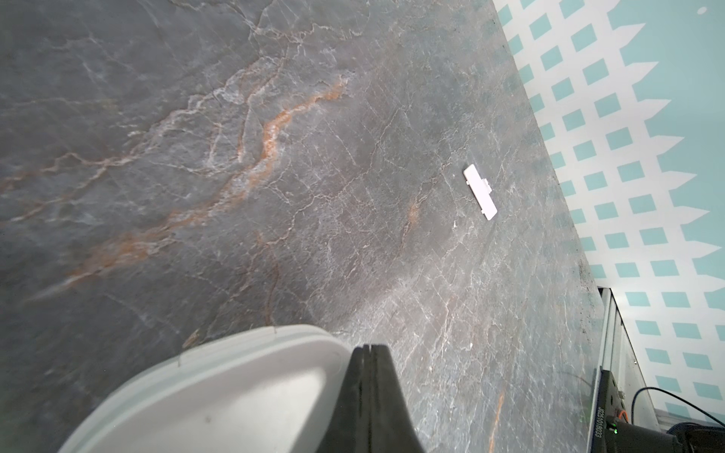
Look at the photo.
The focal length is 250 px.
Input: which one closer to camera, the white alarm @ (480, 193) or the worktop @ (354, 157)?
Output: worktop
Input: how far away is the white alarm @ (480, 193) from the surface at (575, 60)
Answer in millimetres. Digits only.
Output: 416
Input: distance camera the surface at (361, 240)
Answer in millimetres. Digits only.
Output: 161
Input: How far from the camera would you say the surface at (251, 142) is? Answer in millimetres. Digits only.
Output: 131
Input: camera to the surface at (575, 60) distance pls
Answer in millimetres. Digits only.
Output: 466
